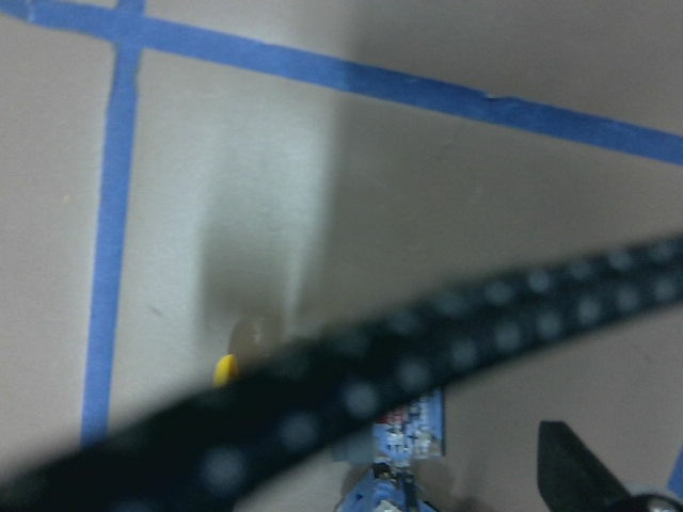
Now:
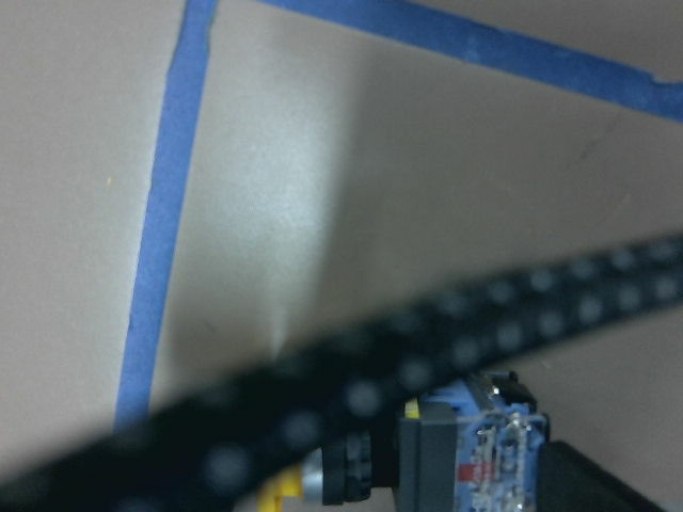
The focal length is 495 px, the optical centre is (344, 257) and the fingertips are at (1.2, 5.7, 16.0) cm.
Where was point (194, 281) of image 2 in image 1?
[141, 274]
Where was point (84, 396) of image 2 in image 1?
[57, 376]
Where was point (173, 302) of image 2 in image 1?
[124, 292]
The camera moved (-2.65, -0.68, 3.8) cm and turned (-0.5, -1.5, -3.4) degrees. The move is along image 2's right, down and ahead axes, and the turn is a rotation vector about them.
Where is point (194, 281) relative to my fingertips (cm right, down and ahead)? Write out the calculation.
Same point in image 1: (141, 274)
Lens distortion: small
With the camera's turn undone = (141, 274) rotated by (0.5, 1.5, 3.4) degrees = (155, 258)
Parallax in x = 155 - 194 = -39 px
Pixels from centre = 155 - 344 = -189 px
Depth = (focal length × move right - pixels from centre × move ahead) / parallax = (495 × (-2.65) - (-189) × 3.8) / (-39) = (-1311.75 - (-718.2)) / (-39) = -593.55 / (-39) = 15.2 cm
Right of the camera = (x - centre x) × depth / focal length = (194 - 344) × 15.2 / 495 = -4.6 cm
Down from the camera = (y - centre y) × depth / focal length = (281 - 257) × 15.2 / 495 = 0.7 cm
Offset = (right, down, depth) - fingertips = (-4.6, 0.7, 15.2) - (1.2, 5.7, 16.0) = (-5.8, -5.0, -0.8) cm
Would closing now pinch that exact spot? no
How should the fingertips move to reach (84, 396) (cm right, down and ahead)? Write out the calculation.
Same point in image 1: (57, 376)
Lens distortion: small
With the camera's turn undone = (57, 376) rotated by (0.5, 1.5, 3.4) degrees = (68, 353)
Parallax in y = 353 - 396 = -43 px
Pixels from centre = 353 - 257 = 96 px
Depth = (focal length × move down - pixels from centre × move ahead) / parallax = (495 × (-0.68) - 96 × 3.8) / (-43) = (-336.6 - 364.8) / (-43) = -701.4 / (-43) = 16.3 cm
Right of the camera = (x - centre x) × depth / focal length = (84 - 344) × 16.3 / 495 = -8.6 cm
Down from the camera = (y - centre y) × depth / focal length = (396 - 257) × 16.3 / 495 = 4.6 cm
Offset = (right, down, depth) - fingertips = (-8.6, 4.6, 16.3) - (1.2, 5.7, 16.0) = (-9.8, -1.1, 0.3) cm
Would closing now pinch that exact spot? no
